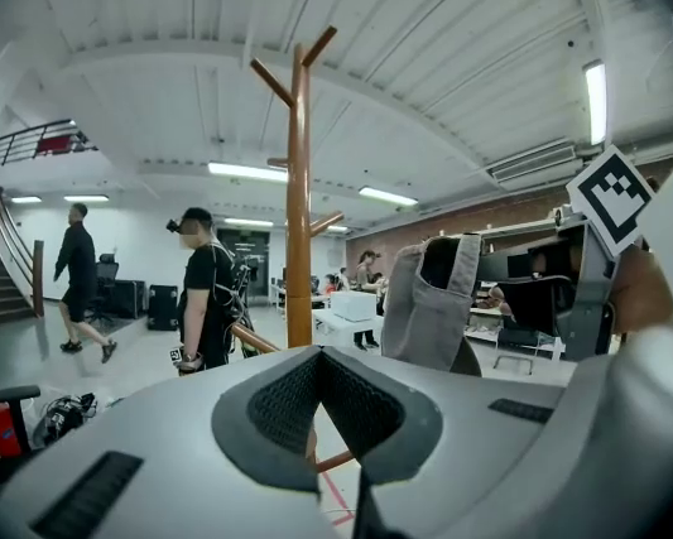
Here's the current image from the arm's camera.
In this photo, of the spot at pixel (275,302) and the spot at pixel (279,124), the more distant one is the spot at pixel (275,302).
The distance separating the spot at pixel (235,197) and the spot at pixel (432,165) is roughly 3.85 m.
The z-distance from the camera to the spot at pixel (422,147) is 2.13 m.
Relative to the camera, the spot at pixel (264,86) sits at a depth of 1.16 m.
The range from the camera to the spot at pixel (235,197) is 3.60 m.
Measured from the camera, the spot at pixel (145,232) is 2.65 m away.
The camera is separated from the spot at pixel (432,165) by 2.58 m.
